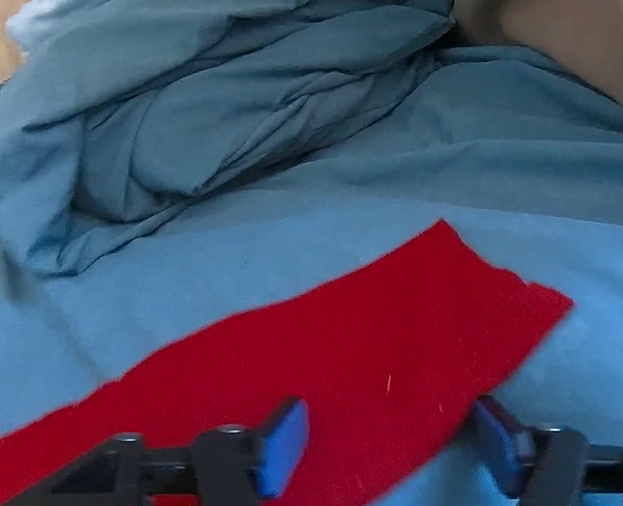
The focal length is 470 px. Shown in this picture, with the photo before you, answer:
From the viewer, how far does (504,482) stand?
0.277ft

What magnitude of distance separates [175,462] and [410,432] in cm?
6.5

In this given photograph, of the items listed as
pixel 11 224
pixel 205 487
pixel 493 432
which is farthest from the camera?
pixel 11 224

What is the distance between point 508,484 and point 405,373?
0.054 m

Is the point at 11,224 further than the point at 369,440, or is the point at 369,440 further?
the point at 11,224

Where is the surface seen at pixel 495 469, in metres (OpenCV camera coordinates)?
(0.039, 0.047, 0.090)

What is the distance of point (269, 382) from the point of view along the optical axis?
0.146 metres

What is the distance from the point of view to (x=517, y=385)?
4.71 inches

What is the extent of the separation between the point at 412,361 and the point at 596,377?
55 millimetres

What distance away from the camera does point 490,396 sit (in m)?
0.113

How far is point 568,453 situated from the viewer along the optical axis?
0.238 feet

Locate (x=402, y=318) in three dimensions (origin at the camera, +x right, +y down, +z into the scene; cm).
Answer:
(2.9, 2.1, 14.9)

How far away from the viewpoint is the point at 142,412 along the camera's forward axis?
0.148 metres

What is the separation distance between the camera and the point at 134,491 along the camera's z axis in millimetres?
72

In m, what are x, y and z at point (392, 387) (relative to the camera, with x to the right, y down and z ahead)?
(0.023, 0.039, 0.131)

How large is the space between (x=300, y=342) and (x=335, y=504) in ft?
0.191

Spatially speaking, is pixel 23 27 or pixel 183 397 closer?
pixel 183 397

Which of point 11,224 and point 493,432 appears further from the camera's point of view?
point 11,224

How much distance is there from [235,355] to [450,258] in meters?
0.082

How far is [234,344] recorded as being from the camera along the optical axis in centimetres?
16.3

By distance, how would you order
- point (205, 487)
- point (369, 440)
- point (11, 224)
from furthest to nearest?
point (11, 224), point (369, 440), point (205, 487)

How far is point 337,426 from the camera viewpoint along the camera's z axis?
12.7cm
